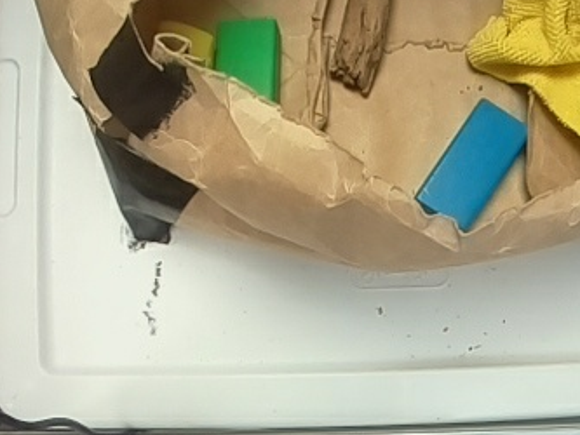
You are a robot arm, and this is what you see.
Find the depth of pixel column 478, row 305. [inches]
10.5 inches
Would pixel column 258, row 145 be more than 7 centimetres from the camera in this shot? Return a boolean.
True
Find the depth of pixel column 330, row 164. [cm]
17.0 centimetres
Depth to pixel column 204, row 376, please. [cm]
27.2 centimetres
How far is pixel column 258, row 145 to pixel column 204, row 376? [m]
0.143 metres
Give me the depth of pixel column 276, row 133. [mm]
173 millimetres
